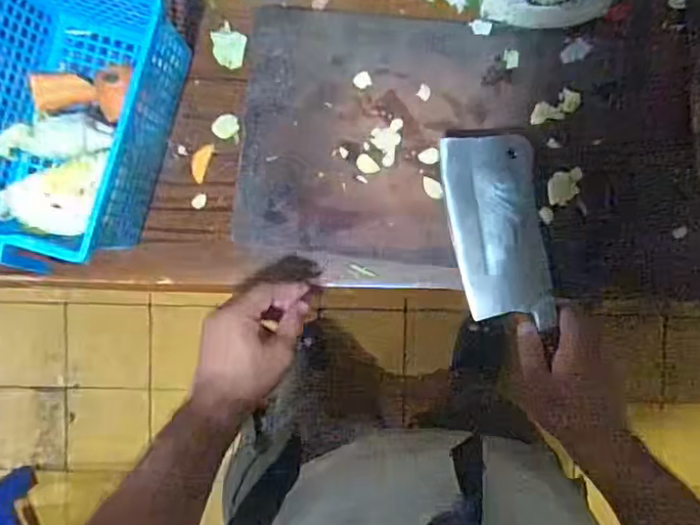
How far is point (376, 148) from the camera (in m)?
0.57
